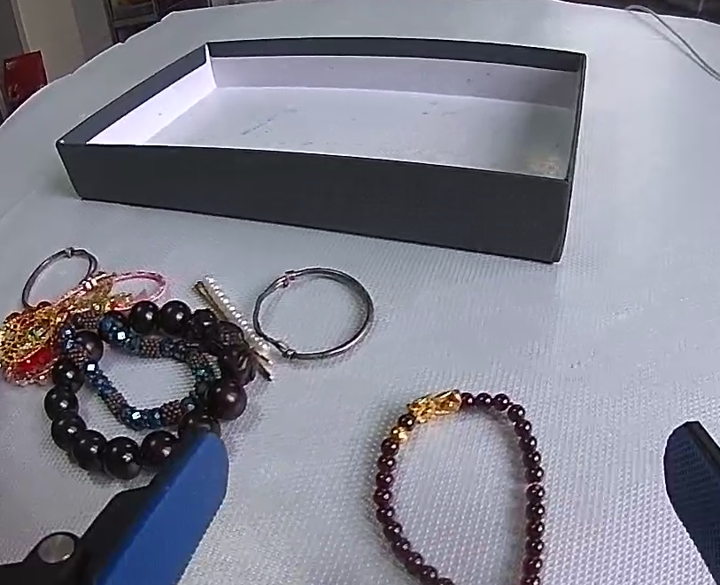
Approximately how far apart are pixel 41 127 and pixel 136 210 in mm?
260

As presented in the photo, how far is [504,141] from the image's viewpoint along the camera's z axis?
0.30m

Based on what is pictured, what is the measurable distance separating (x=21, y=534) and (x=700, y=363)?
25.5cm

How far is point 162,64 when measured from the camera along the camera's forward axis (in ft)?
1.71

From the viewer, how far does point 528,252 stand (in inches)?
8.68

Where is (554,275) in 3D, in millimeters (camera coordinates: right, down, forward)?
(80, -7, 216)

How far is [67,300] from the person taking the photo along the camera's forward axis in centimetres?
21.6

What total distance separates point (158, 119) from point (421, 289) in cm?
26.6

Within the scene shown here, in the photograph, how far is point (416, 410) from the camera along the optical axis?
169mm

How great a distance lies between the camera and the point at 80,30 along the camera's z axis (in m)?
2.15

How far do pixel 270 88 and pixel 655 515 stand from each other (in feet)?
1.26

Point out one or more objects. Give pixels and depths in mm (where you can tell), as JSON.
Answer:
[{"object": "silver bangle", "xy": [313, 314]}, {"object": "dark red bead bracelet", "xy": [461, 500]}, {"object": "large black bead bracelet", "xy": [147, 385]}, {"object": "empty dark grey box", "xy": [324, 207], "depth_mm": 246}]

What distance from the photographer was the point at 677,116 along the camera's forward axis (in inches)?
12.39

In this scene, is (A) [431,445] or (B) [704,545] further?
(A) [431,445]

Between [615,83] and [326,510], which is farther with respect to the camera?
[615,83]

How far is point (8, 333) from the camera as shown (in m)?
0.20

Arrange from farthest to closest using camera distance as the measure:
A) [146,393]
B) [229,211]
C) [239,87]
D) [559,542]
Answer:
1. [239,87]
2. [229,211]
3. [146,393]
4. [559,542]

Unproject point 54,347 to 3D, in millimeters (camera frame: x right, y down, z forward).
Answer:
(-133, 24, 208)
